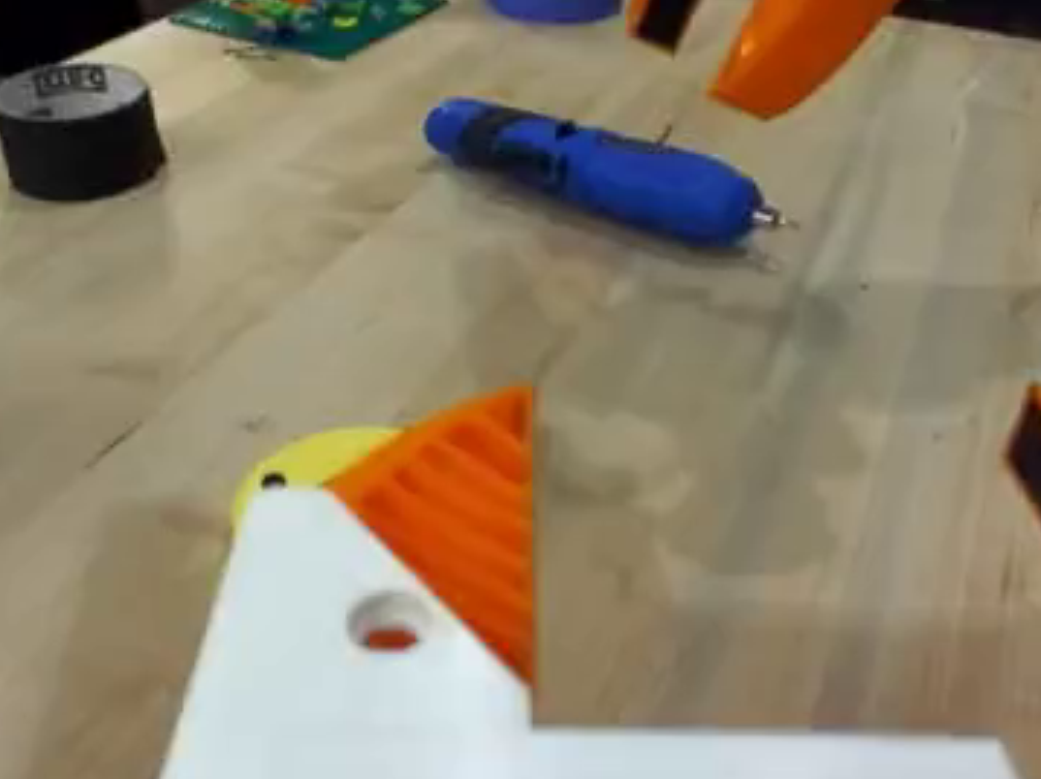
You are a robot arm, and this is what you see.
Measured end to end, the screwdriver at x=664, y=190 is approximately 0.215 meters.
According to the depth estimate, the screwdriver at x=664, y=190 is 0.554 meters from the camera.
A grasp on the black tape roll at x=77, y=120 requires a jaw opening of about 0.081 meters.
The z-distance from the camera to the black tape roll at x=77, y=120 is 0.570 meters.
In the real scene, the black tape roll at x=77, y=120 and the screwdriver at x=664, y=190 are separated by 0.317 meters, point to point.
